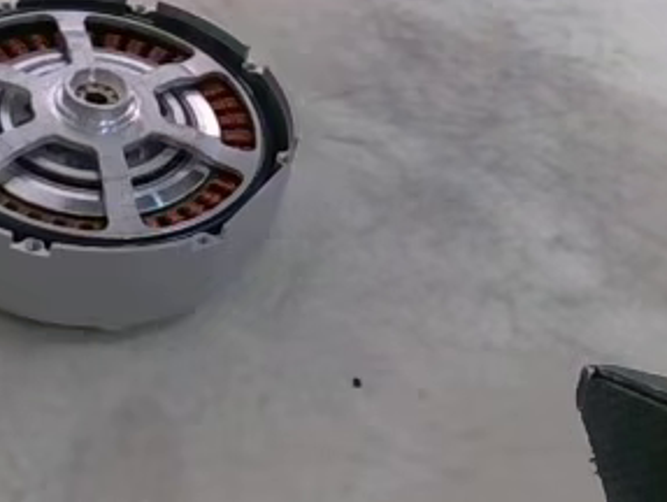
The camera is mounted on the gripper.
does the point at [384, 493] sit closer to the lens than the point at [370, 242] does yes
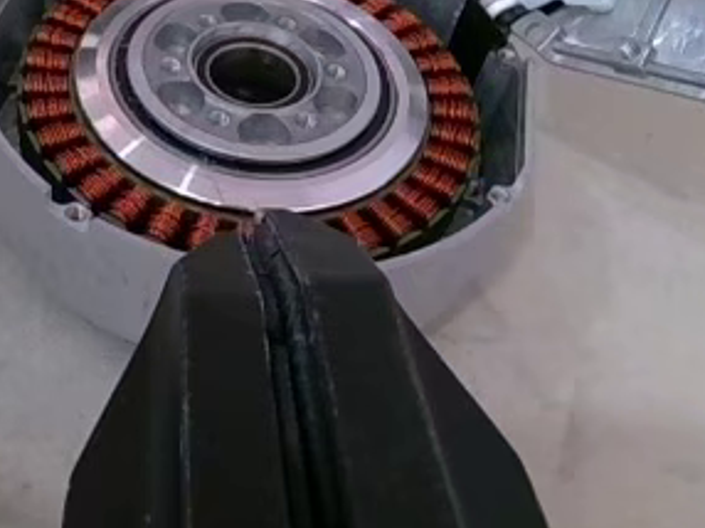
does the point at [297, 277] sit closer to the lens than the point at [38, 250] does yes
